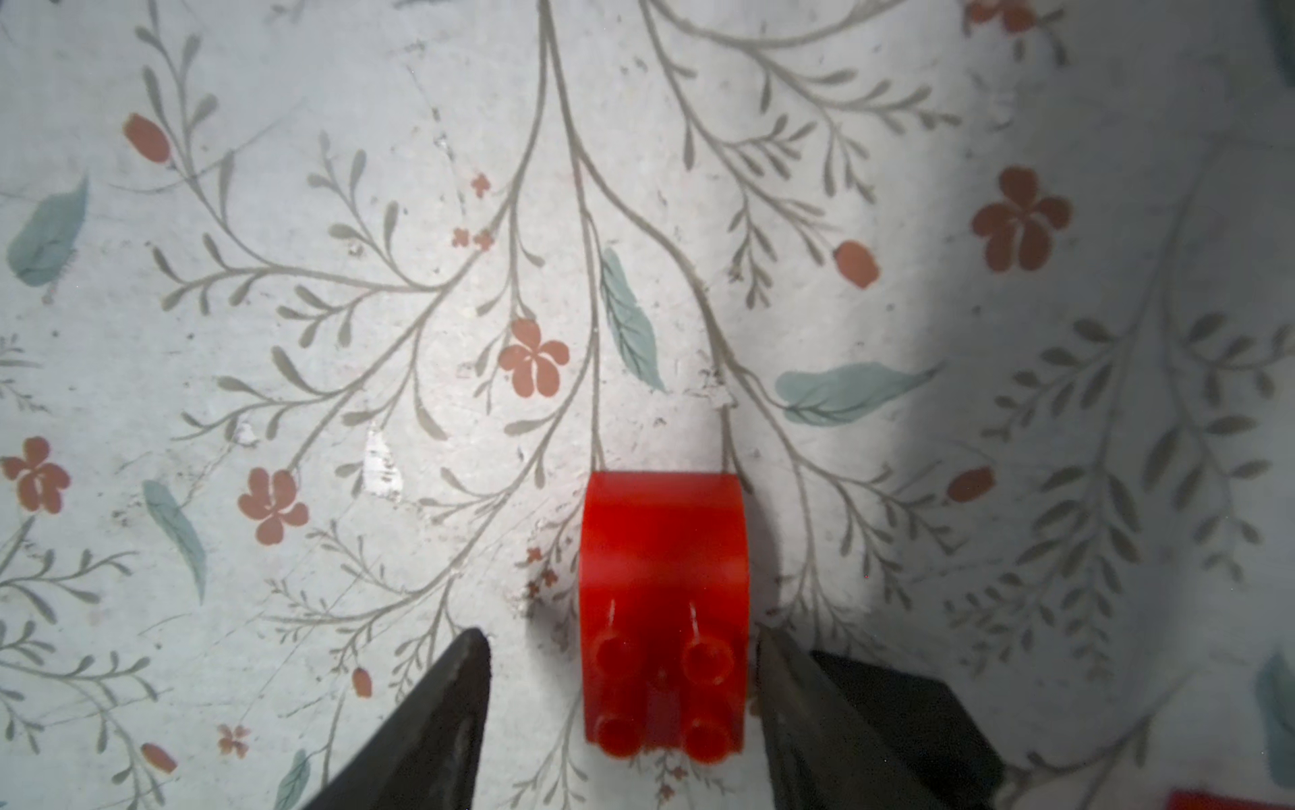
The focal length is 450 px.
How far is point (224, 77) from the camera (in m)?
0.091
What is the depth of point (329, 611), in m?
0.113
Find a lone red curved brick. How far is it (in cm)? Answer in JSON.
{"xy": [662, 555], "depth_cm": 8.4}
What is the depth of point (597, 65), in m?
0.085
